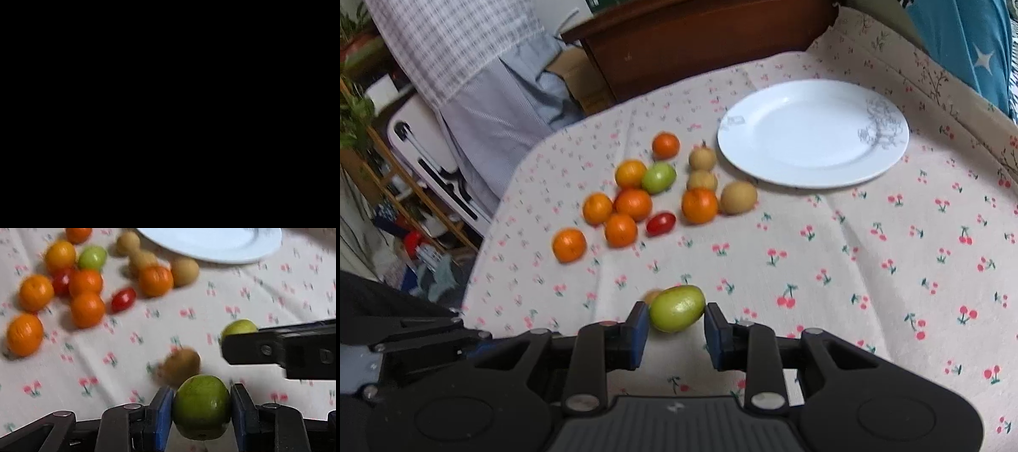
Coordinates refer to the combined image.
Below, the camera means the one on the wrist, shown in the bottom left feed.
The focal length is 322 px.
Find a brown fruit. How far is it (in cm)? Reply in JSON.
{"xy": [181, 362], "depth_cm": 23.6}
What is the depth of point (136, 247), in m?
0.336
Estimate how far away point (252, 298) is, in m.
0.331
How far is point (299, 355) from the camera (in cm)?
12.9
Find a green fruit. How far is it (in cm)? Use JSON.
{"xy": [202, 407], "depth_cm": 13.2}
